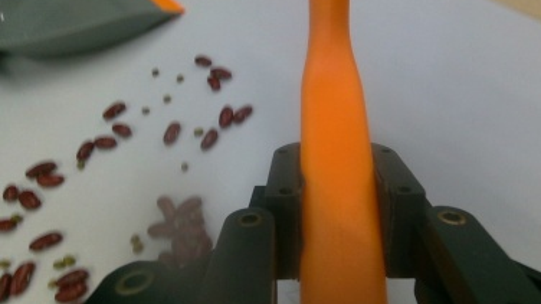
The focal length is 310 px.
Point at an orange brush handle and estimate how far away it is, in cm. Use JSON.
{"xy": [341, 257], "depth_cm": 7.3}
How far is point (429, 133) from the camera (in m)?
0.185
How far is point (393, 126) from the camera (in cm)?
19.0
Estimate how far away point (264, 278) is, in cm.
5.3
